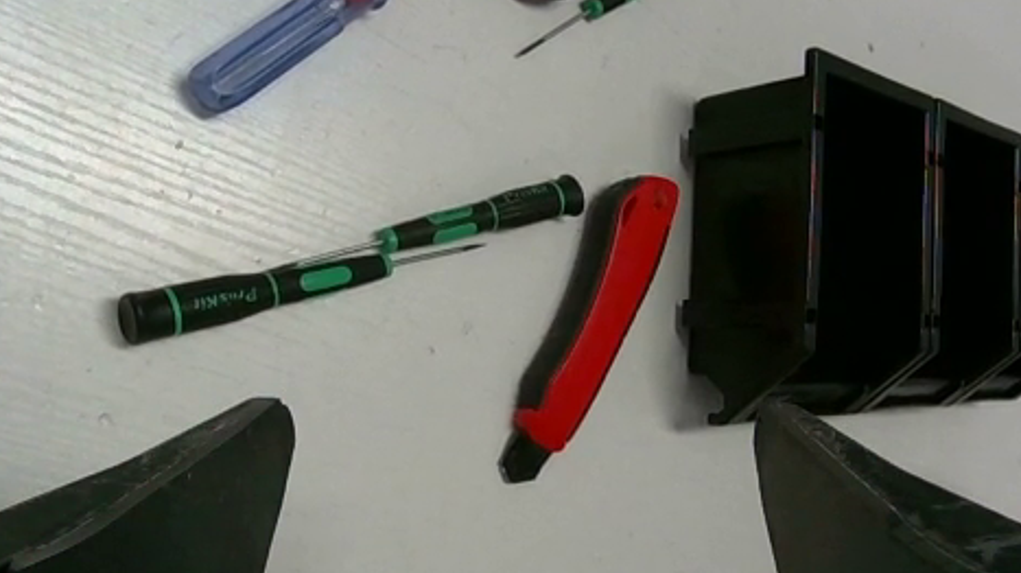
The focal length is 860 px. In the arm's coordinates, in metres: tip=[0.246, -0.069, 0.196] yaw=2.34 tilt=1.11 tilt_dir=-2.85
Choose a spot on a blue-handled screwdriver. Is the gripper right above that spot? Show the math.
Blue-handled screwdriver: pixel (315, 12)
Going straight down, the gripper lands at: (163, 390)
Error right in the image ~ 0.042 m
Error up in the image ~ 0.133 m
Image right, in the arm's axes = (cos(yaw), sin(yaw)) = (cos(2.34), sin(2.34)) = (-0.696, 0.718)
Image up, in the arm's axes = (-sin(yaw), cos(yaw)) = (-0.718, -0.696)
Move = error right * image right + error up * image up = 0.042 * (-0.696, 0.718) + 0.133 * (-0.718, -0.696) = (-0.125, -0.062) m
Goal = tip + move = (0.246, -0.069) + (-0.125, -0.062) = (0.121, -0.131) m
Length of the move = sqrt((-0.125)**2 + (-0.062)**2) = 0.140 m
Lined up (within 0.02 m)? 0.140 >= 0.02, so no
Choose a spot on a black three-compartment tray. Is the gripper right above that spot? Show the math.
Black three-compartment tray: pixel (895, 241)
Going straight down, the gripper lands at: (163, 390)
Error right in the image ~ 0.365 m
Error up in the image ~ 0.075 m
Image right, in the arm's axes = (cos(yaw), sin(yaw)) = (cos(2.34), sin(2.34)) = (-0.696, 0.718)
Image up, in the arm's axes = (-sin(yaw), cos(yaw)) = (-0.718, -0.696)
Move = error right * image right + error up * image up = 0.365 * (-0.696, 0.718) + 0.075 * (-0.718, -0.696) = (-0.308, 0.210) m
Goal = tip + move = (0.246, -0.069) + (-0.308, 0.210) = (-0.062, 0.141) m
Length of the move = sqrt((-0.308)**2 + 0.210**2) = 0.373 m
Lined up (within 0.02 m)? 0.373 >= 0.02, so no
